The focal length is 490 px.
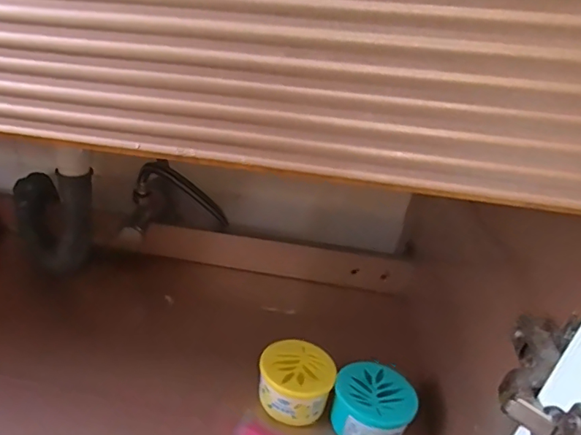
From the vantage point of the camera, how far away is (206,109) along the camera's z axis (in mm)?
188

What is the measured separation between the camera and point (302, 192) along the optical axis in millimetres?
728

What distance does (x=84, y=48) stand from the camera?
0.180 m

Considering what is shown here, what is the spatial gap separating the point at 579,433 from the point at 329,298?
39.5cm

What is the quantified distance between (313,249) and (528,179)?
1.475 ft

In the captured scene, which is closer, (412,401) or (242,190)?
(412,401)

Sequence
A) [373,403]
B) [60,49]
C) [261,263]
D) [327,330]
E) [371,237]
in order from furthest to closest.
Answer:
[371,237]
[261,263]
[327,330]
[373,403]
[60,49]

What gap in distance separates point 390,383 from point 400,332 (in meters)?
0.124

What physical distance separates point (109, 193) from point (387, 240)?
1.319 ft

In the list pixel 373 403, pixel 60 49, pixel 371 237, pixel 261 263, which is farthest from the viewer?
pixel 371 237

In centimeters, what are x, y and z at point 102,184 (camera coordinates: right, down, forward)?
(-27.6, -5.0, 68.7)

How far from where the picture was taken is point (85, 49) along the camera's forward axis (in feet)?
0.592

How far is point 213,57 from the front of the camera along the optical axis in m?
0.178

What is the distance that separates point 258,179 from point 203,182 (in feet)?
0.262

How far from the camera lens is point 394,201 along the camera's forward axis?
71.2 centimetres

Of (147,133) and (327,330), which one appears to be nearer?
(147,133)

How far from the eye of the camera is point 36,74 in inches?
7.31

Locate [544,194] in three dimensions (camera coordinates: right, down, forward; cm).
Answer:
(8.8, -0.8, 20.0)

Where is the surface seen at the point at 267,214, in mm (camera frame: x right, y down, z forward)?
(-37, -4, 740)

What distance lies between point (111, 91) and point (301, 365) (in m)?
0.324

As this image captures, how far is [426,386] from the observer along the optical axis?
498 mm

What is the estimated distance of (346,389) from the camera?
43.0 cm

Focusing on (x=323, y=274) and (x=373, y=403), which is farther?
(x=323, y=274)
